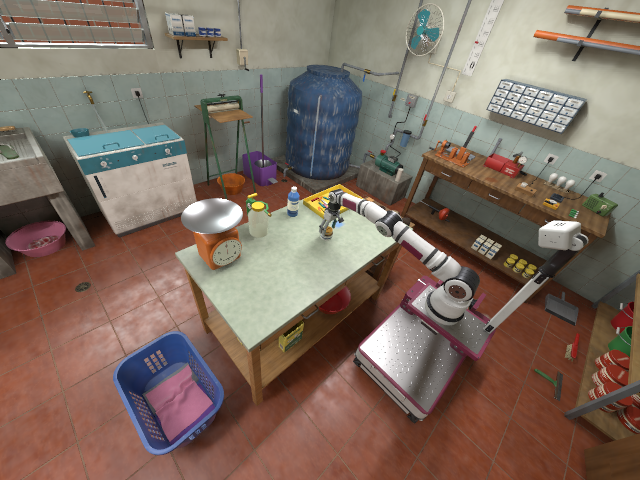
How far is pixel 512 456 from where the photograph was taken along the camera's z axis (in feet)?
5.294

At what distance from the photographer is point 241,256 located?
4.799 ft

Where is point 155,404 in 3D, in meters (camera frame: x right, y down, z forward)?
(-0.958, 0.958, 1.570)

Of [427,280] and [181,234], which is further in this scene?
[181,234]

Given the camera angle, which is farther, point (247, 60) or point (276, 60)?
point (276, 60)

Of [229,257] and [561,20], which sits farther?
[561,20]

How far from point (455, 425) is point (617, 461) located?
2.594 ft

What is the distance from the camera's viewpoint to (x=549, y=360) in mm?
2120

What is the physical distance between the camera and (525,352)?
2.147 metres

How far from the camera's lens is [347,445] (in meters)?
1.556

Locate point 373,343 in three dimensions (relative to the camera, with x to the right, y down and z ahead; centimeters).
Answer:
(35.5, 68.6, 178.7)

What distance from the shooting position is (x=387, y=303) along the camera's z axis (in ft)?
7.672

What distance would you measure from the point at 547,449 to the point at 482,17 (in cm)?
335.0

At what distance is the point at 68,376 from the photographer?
1.642 meters

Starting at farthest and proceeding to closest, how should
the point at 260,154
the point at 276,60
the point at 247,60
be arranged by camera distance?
the point at 260,154
the point at 276,60
the point at 247,60

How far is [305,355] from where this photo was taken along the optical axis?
6.281 feet

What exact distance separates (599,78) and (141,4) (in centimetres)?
363.3

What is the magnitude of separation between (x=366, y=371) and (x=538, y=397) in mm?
1249

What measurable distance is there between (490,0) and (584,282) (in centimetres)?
273.3

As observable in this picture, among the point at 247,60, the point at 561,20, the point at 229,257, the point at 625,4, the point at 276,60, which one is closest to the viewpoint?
the point at 229,257

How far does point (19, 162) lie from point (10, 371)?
130.2 centimetres

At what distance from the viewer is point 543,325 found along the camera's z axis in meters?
2.368

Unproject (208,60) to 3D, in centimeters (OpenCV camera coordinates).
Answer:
(-111.5, -179.5, 269.6)
